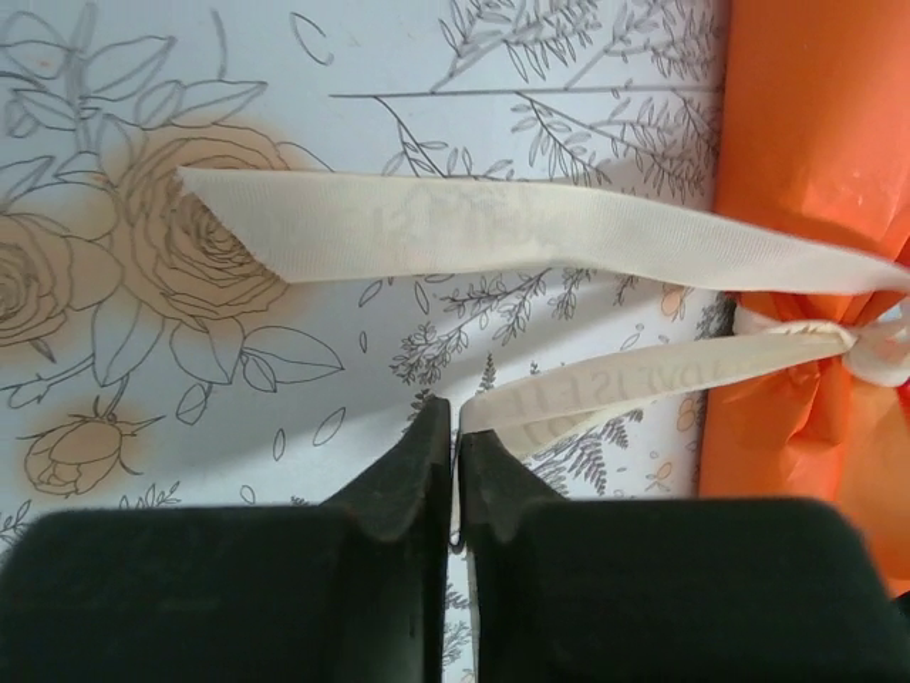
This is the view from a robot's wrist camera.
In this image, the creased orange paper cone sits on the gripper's right.
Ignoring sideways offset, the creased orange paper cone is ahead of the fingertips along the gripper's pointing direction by 6.8 cm.
